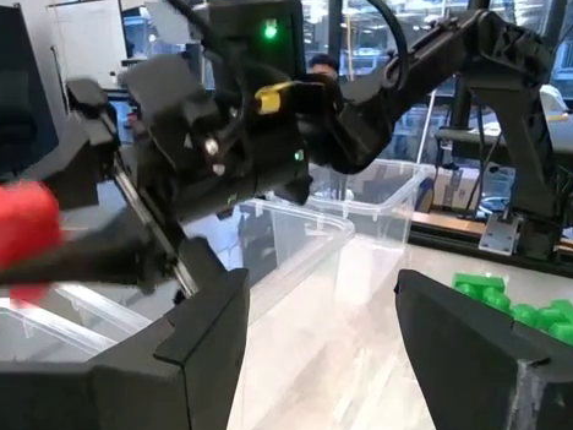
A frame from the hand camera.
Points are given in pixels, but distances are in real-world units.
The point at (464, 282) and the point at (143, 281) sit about 453 millimeters from each other.
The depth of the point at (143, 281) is 228 millimeters.
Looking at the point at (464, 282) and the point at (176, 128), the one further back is the point at (464, 282).
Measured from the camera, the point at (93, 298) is 291 millimeters away.
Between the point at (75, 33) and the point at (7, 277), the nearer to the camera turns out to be the point at (7, 277).
